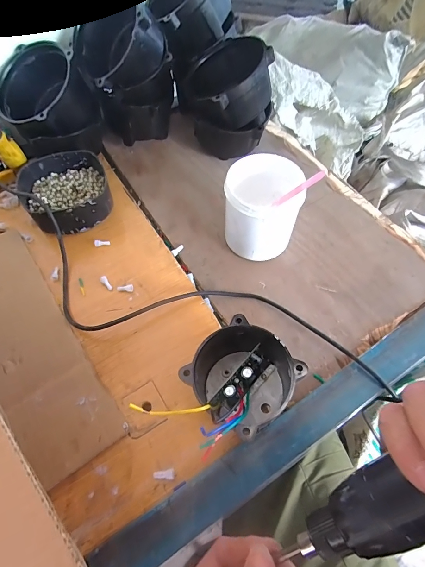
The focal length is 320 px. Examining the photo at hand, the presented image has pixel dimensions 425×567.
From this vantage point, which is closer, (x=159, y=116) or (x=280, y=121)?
(x=159, y=116)

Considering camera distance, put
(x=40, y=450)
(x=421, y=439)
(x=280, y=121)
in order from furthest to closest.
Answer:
(x=280, y=121), (x=40, y=450), (x=421, y=439)

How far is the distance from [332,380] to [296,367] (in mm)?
94

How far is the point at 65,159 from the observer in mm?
481

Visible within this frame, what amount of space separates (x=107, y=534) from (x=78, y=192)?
42.3cm

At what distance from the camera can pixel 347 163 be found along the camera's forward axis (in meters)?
1.217

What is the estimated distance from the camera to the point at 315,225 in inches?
18.73

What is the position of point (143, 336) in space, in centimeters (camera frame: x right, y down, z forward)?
(-8.4, 6.4, 38.3)

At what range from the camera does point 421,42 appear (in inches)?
53.06

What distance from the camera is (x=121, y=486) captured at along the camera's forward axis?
30.4 centimetres

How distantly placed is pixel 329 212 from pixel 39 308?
1.418 ft

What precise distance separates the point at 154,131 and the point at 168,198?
0.431ft

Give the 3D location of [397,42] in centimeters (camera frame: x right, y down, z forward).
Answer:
(68.8, -89.5, 117.6)

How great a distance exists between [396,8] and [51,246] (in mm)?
1733

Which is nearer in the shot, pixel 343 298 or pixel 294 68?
pixel 343 298

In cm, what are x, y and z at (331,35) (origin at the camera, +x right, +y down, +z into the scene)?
(49.9, -103.8, 132.3)

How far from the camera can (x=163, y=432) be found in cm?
32.8

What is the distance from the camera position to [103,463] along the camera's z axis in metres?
0.313

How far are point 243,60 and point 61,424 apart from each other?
57.0cm

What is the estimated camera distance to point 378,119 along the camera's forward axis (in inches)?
51.12

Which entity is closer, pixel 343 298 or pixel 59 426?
pixel 59 426

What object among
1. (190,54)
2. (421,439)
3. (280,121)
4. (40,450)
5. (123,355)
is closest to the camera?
(421,439)

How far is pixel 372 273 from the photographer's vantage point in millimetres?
431
